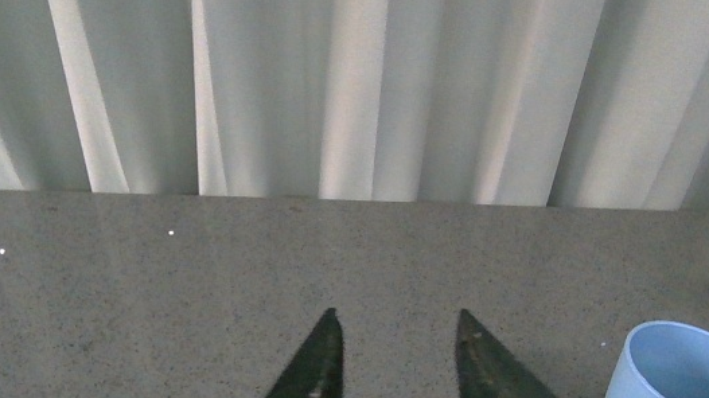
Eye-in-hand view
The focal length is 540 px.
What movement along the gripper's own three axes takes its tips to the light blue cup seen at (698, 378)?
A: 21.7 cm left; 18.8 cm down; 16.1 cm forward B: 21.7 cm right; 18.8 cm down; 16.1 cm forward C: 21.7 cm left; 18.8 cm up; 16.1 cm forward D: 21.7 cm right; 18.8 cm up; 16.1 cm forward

B: 21.7 cm right; 18.8 cm down; 16.1 cm forward

